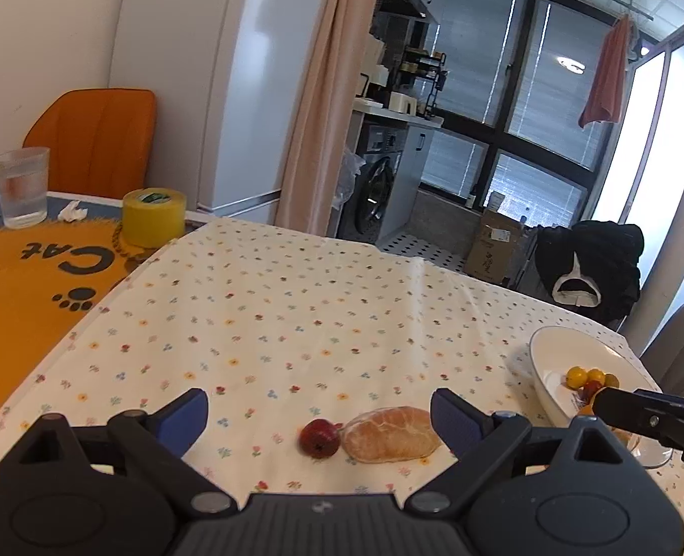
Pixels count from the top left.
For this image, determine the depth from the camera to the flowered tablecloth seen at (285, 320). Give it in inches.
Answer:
13 inches
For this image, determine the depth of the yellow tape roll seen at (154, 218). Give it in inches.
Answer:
15 inches
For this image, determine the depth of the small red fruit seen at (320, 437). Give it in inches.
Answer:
8 inches
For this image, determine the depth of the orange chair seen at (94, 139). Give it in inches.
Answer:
32 inches
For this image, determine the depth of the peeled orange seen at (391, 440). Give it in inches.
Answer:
9 inches
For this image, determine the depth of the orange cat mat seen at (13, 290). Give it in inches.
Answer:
10 inches
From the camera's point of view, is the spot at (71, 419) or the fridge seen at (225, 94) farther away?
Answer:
The fridge seen at (225, 94)
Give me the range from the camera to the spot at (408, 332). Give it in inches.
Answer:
14 inches
